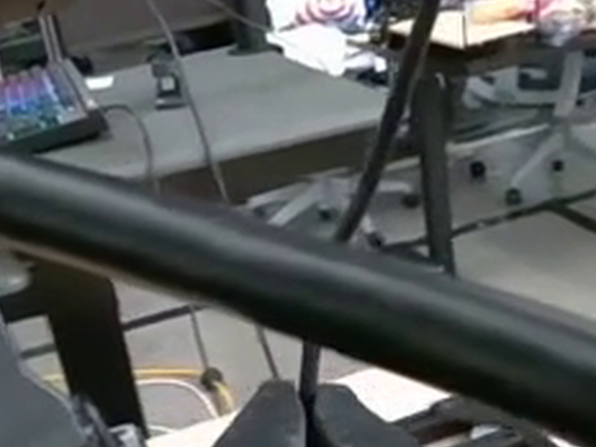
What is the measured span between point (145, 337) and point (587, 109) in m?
1.89

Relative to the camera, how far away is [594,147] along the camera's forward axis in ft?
11.34

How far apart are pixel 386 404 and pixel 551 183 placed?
2.69 metres

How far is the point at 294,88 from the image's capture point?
3.385 ft

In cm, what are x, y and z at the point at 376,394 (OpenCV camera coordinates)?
(7.0, 15.5, 75.3)

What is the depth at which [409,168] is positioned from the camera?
337.6cm

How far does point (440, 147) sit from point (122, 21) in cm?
134.6

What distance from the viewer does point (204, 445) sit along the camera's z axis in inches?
28.48

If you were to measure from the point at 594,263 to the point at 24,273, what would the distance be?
218.3 centimetres

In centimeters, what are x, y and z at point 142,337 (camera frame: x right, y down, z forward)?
(-49.5, 36.4, 259.3)

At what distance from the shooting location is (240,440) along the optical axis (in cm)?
8.3

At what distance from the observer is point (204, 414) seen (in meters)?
2.13

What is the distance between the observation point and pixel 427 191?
8.468ft

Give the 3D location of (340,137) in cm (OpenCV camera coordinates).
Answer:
(4.2, -8.8, 87.5)

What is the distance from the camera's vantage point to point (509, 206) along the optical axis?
318.0 cm

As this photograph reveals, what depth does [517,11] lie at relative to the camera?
85.46 inches
